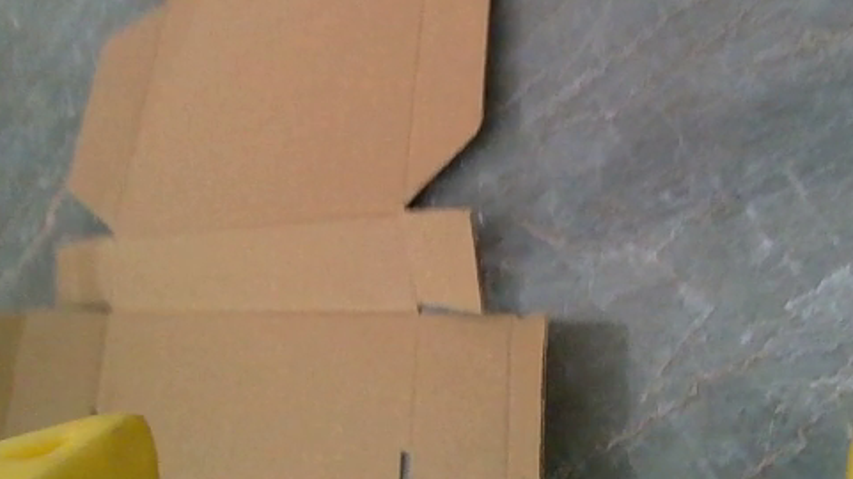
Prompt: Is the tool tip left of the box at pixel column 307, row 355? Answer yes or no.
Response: no

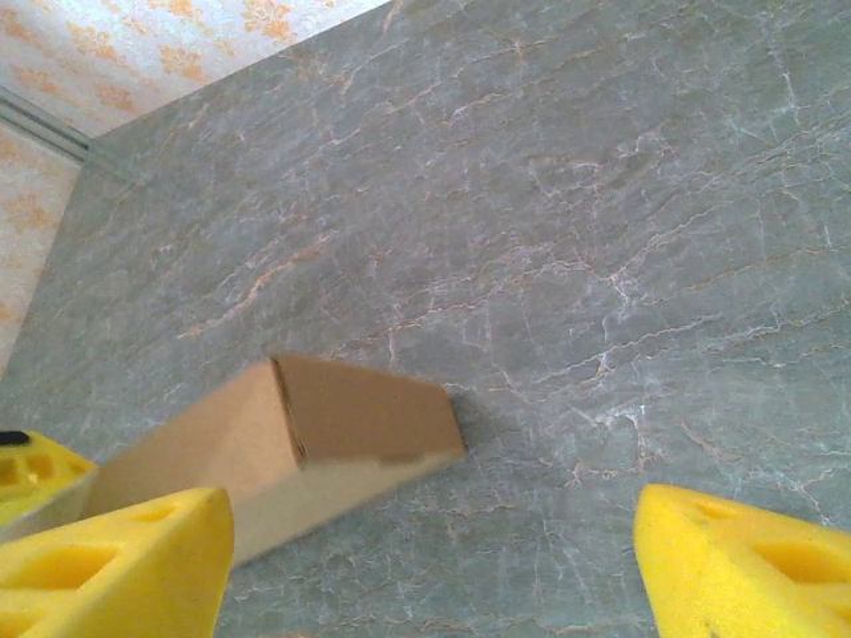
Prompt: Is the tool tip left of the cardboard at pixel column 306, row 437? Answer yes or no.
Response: no

